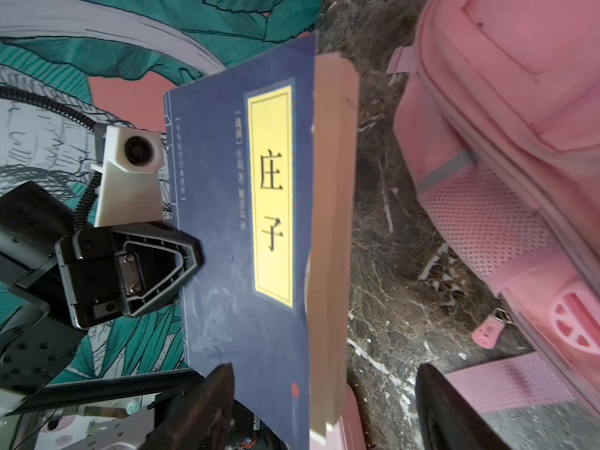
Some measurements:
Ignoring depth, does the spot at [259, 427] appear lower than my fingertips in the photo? Yes.
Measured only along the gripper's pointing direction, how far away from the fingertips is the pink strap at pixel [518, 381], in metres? Around 0.036 m forward.
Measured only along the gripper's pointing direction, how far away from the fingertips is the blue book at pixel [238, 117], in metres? Around 0.078 m forward.
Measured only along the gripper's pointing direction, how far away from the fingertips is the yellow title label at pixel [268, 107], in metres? Around 0.066 m forward.
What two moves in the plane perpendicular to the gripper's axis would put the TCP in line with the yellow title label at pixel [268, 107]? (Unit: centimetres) Aligning the claw with the yellow title label at pixel [268, 107] in the gripper's own frame takes 2.3 cm left and 8.4 cm up.
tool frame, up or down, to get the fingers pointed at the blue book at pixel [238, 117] To aim directly at the blue book at pixel [238, 117], the end effector must shift, in its own frame, up.
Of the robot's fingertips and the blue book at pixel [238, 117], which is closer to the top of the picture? The blue book at pixel [238, 117] is nearer the top of the picture than the robot's fingertips.
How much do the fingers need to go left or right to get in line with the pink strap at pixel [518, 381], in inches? 4.8 in right to line up with the pink strap at pixel [518, 381].
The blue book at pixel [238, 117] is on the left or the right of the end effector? Left, I think.
